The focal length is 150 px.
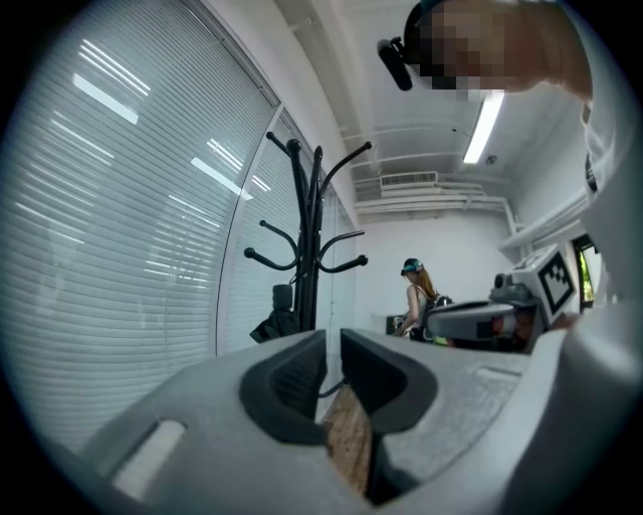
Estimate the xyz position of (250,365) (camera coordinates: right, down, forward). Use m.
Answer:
(-0.036, 0.054, 0.061)

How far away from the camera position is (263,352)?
75mm

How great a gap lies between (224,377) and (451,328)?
0.195m

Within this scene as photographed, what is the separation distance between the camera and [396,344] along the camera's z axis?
0.072 metres

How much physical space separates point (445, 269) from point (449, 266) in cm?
10.5

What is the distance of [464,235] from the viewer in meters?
2.311

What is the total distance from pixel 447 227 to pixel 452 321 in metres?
3.305

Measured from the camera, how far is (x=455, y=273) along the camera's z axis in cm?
221.9

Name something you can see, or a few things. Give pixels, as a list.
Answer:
- person (414, 298)
- umbrella (281, 316)
- coat rack (303, 250)

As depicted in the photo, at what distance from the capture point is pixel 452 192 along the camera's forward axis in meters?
2.259

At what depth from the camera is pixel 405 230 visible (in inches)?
105.03

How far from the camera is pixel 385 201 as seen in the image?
2608mm

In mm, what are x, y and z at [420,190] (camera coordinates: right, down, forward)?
(1787, -1221, 2401)

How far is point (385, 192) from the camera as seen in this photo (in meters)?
2.581
